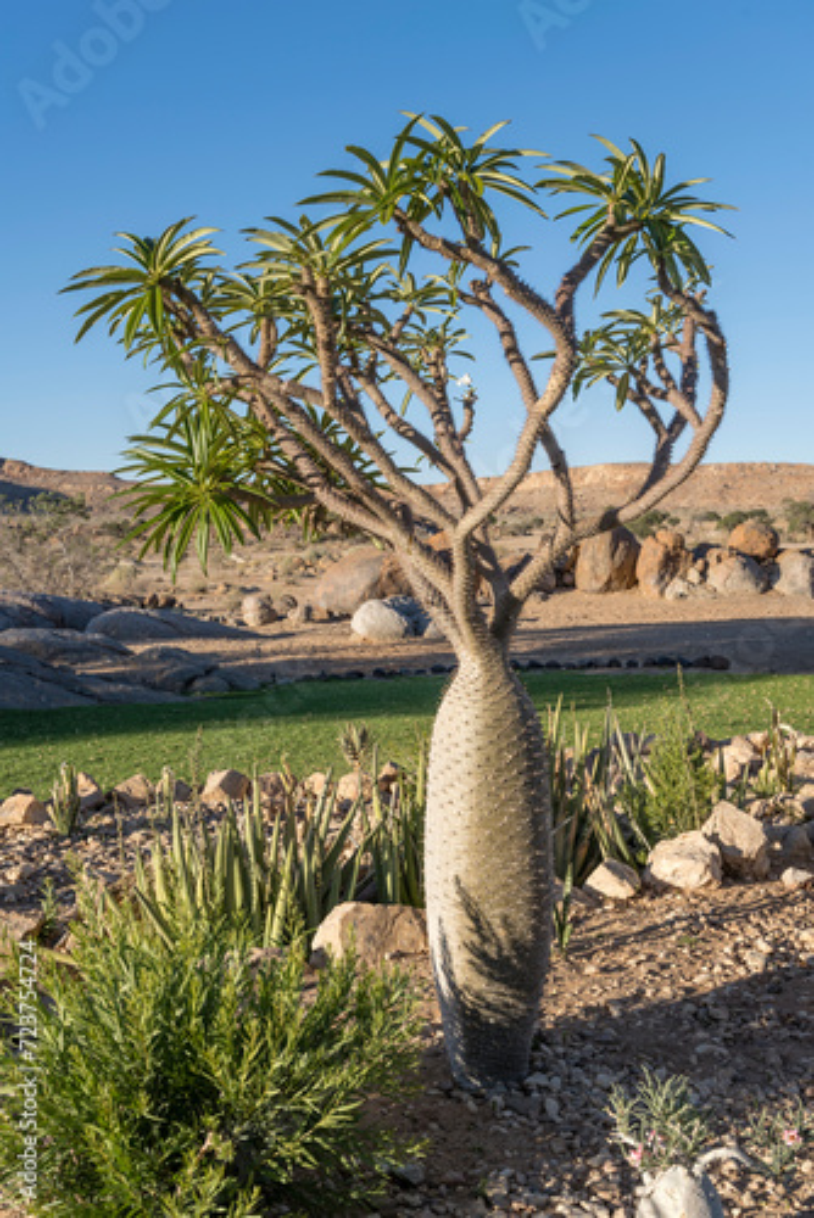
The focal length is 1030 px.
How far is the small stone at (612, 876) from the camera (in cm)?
481.6
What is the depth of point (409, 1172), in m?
2.58
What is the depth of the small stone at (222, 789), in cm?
710.2
